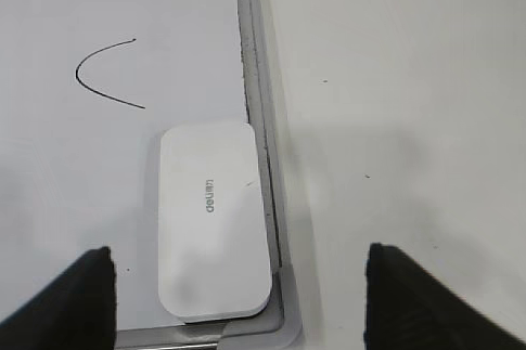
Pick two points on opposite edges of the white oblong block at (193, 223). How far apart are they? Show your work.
Physical size: about 6.6 cm
Endpoints: (153, 228), (263, 215)
Size in pixels = sqrt((263 - 153)^2 + (228 - 215)^2) = 111 px
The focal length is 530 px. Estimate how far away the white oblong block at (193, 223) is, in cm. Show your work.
Distance = focal length * physical size / size in pixels = 530 * 6.6 / 111 = 31.5 cm
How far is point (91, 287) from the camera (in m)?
0.10
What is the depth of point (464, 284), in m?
0.33
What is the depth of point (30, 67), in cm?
43.4
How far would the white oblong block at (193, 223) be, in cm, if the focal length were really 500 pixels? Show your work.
Distance = focal length * physical size / size in pixels = 500 * 6.6 / 111 = 29.7 cm
